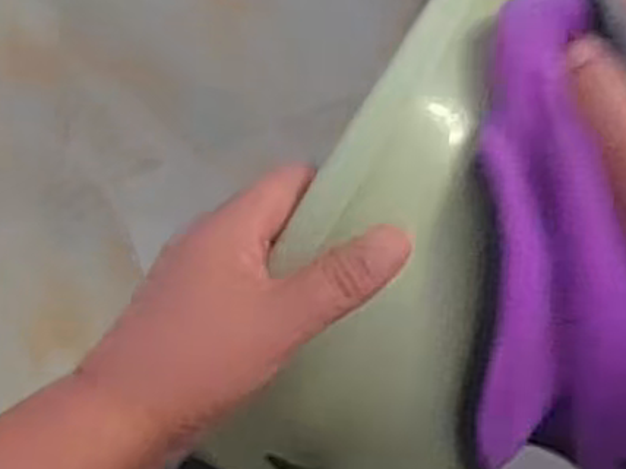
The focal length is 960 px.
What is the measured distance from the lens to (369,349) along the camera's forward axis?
0.39 m

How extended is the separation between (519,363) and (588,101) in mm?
99

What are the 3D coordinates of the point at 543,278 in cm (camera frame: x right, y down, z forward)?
(8.4, 1.6, 36.9)

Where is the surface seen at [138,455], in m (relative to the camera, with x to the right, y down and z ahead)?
(-0.059, 0.074, 0.317)

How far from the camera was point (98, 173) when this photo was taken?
4.289 ft

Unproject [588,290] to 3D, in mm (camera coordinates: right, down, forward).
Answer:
(100, 21, 371)

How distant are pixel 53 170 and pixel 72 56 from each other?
0.16 metres

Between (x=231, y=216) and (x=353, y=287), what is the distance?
54 millimetres

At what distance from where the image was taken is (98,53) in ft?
4.25

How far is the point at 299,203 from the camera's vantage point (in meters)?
0.36

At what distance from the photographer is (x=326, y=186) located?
0.36 m

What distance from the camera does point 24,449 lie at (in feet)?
1.02

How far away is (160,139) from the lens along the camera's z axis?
1302 mm

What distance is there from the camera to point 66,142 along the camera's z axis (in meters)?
1.30

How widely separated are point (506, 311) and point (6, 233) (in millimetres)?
1074

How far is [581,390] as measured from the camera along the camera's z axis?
385mm
